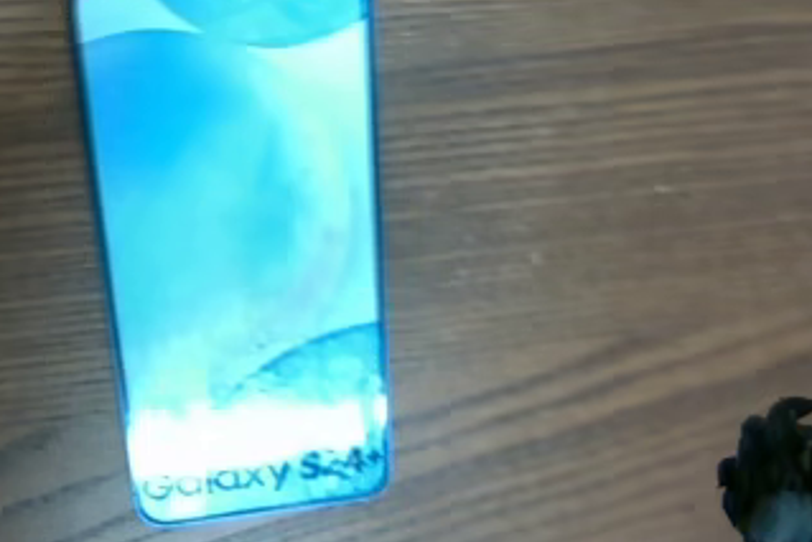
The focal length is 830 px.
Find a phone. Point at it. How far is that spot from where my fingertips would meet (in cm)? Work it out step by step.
Where the fingertips would meet: at (282, 470), depth ~ 9.5 cm
Phone: at (222, 39), depth ~ 20.6 cm
Forward = object depth - fingertip depth = 20.6 - 9.5 = 11.1 cm
Right of the fingertips ~ -1.6 cm
Down from the fingertips ~ -6.8 cm
Total distance = sqrt(forward**2 + right**2 + down**2) = sqrt(11.1**2 + (-1.6)**2 + (-6.8)**2) = 13.1 cm
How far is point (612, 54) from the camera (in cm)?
23.2
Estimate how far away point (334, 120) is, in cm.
21.6
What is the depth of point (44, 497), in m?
0.241
